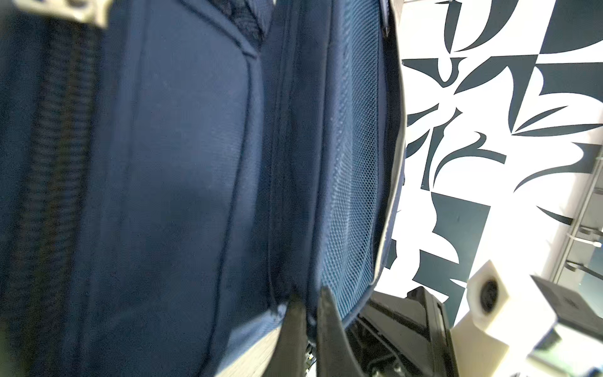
[request] Checking: how far is the spot at pixel x=417, y=161 from my camera right now?
Options: 89 cm | 60 cm
[reply] 60 cm
[request] The spot at pixel x=460, y=214 from the spot at pixel x=305, y=342, distance?
Options: 162 cm | 102 cm | 65 cm | 41 cm
[reply] 65 cm
[request] Need the closer of the spot at pixel x=305, y=342 and the spot at pixel x=398, y=241 to the camera.
Options: the spot at pixel x=305, y=342 | the spot at pixel x=398, y=241
[reply] the spot at pixel x=305, y=342
